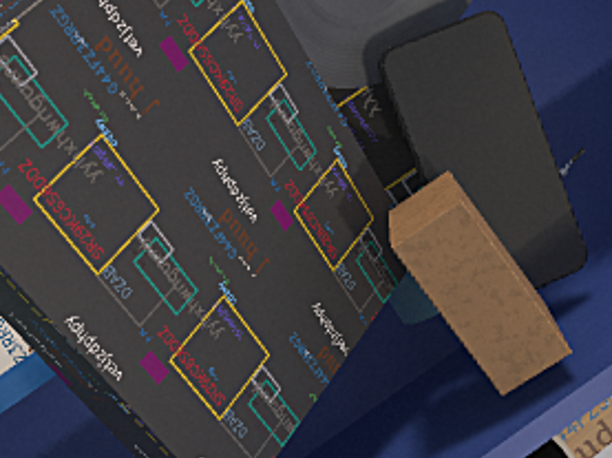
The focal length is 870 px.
(1) Could you estimate how far the phone at (484, 138) is from the camera?
Options: 707 millimetres | 456 millimetres | 294 millimetres
Solution: 456 millimetres
(2) In this picture, how far from the camera is the box at (146, 189)?
Options: 650 millimetres | 345 millimetres
Solution: 345 millimetres
(3) Of the spot at pixel (133, 419) and the spot at pixel (370, 127), which is a longer way from the camera?
Options: the spot at pixel (133, 419) | the spot at pixel (370, 127)
Solution: the spot at pixel (370, 127)
(4) Between the spot at pixel (164, 233) and the spot at pixel (312, 348), which is nearer the lens?
Options: the spot at pixel (164, 233) | the spot at pixel (312, 348)
Solution: the spot at pixel (164, 233)
(5) Camera-to-spot at pixel (78, 439) range?
Options: 285 millimetres | 537 millimetres
Solution: 537 millimetres
